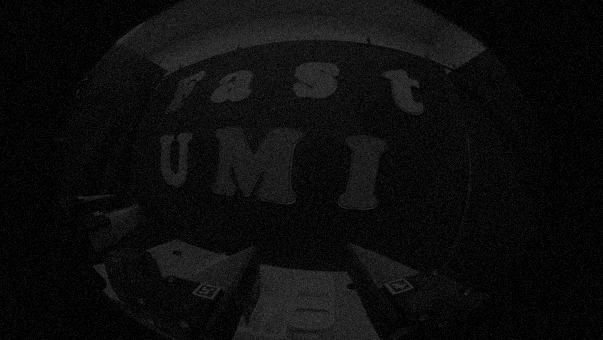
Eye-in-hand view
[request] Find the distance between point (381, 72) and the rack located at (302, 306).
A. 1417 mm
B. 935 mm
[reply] B
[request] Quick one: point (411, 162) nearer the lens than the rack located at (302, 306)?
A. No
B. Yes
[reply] A
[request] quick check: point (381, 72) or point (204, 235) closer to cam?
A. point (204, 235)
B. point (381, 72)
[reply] B
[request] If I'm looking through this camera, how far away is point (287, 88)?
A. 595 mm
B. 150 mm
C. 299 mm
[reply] A
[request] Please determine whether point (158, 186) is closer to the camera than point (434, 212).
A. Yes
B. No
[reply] B
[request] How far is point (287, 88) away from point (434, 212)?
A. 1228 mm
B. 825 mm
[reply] B
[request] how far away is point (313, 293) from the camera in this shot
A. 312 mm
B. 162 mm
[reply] A
